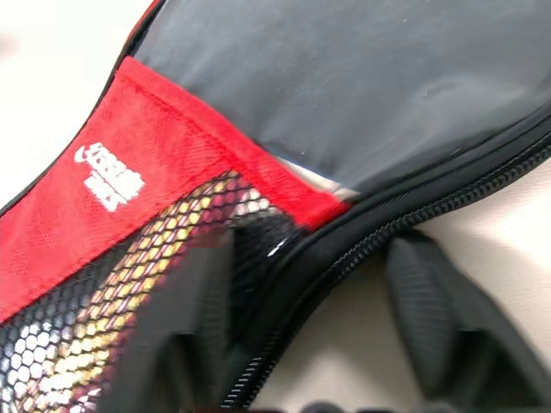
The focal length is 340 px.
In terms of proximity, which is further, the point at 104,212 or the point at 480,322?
the point at 104,212

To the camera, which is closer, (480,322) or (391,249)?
(480,322)

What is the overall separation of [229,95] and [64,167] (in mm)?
64

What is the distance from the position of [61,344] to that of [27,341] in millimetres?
14

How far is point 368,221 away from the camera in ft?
0.267

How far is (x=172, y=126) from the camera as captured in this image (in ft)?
0.401

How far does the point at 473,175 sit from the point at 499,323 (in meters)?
0.034

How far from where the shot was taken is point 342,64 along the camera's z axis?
108 millimetres

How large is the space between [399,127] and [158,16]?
0.430 feet

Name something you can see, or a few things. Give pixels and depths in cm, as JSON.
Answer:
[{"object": "table tennis paddle", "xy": [129, 283], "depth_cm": 9.6}]

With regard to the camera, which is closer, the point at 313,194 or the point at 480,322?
the point at 480,322

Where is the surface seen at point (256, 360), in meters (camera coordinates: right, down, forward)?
(-0.004, 0.039, 0.086)

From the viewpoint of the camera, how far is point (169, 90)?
5.05 inches

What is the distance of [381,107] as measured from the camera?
95 millimetres

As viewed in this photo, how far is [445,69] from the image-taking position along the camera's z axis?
9.8cm

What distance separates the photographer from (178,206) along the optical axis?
99 millimetres

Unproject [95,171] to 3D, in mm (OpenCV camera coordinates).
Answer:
(-62, -12, 119)

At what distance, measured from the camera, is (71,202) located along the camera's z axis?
115 millimetres
